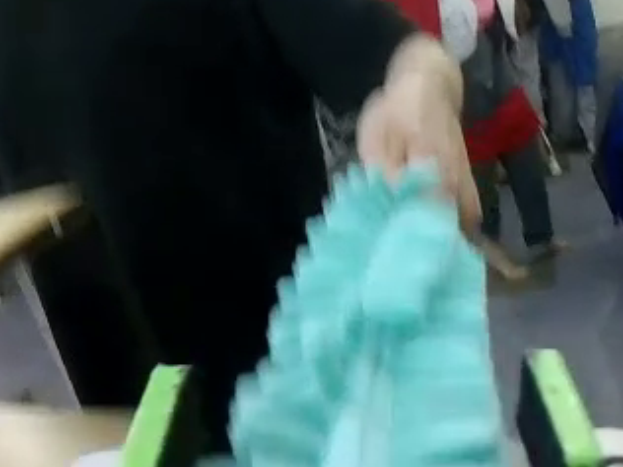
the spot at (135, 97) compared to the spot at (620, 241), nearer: The spot at (135, 97).
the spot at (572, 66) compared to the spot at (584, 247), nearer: The spot at (584, 247).
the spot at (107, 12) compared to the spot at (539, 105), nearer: The spot at (107, 12).
